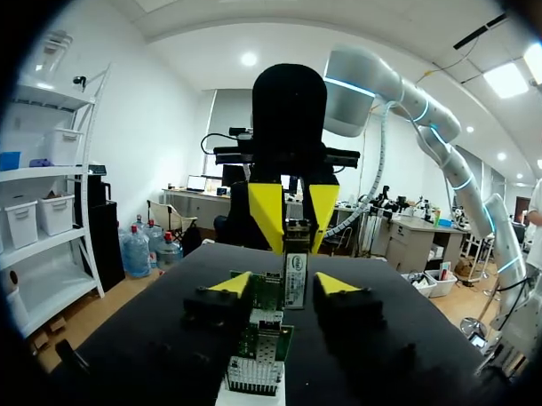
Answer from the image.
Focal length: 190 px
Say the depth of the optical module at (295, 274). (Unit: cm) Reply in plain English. Along the camera's viewing axis, the optical module at (295, 274) is 10.0 centimeters out.
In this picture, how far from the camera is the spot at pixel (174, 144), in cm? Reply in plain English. The depth of the spot at pixel (174, 144) is 256.4 centimeters.
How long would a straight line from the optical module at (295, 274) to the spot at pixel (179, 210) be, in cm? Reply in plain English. The segment joining the optical module at (295, 274) and the spot at pixel (179, 210) has a length of 333.2 centimeters.
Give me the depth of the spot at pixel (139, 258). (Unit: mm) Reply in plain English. From where the picture was taken, the spot at pixel (139, 258) is about 1360 millimeters away.
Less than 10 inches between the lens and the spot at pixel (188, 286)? nope
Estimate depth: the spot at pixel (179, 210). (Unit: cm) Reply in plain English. The estimated depth of the spot at pixel (179, 210) from the camera is 301.2 centimeters.
